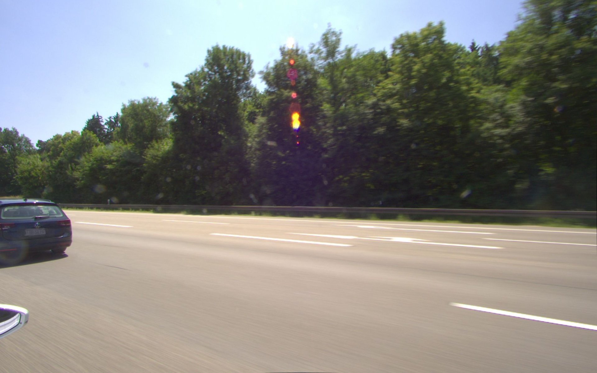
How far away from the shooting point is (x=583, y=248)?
338 inches

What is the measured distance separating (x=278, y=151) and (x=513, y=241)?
2451 centimetres

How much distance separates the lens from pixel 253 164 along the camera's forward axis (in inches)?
1201

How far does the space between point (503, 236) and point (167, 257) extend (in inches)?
448

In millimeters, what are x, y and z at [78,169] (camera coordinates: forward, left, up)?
(51581, 37214, 3622)

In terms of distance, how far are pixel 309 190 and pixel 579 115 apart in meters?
20.3

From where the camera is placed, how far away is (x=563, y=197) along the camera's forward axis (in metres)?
18.3

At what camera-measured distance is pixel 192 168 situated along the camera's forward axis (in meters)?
34.9

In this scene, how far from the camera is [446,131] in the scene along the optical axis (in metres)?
23.3

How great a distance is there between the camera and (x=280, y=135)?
95.6ft

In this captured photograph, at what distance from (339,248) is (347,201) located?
17.8 m

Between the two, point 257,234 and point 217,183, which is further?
point 217,183

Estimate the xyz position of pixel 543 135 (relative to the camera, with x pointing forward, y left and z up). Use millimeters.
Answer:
(20152, -16170, 3569)

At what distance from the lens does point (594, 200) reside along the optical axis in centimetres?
1784

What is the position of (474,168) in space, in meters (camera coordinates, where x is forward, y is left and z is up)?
(25.13, -14.48, 1.85)

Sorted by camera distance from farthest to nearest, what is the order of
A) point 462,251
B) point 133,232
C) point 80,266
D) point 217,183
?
point 217,183
point 133,232
point 462,251
point 80,266

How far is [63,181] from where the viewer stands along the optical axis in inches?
2097

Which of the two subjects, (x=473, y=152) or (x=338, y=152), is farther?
(x=338, y=152)

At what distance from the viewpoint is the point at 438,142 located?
22.6m

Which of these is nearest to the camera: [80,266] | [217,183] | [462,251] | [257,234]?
[80,266]

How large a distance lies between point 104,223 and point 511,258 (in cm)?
1857

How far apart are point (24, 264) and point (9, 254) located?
927mm

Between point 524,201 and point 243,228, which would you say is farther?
point 524,201
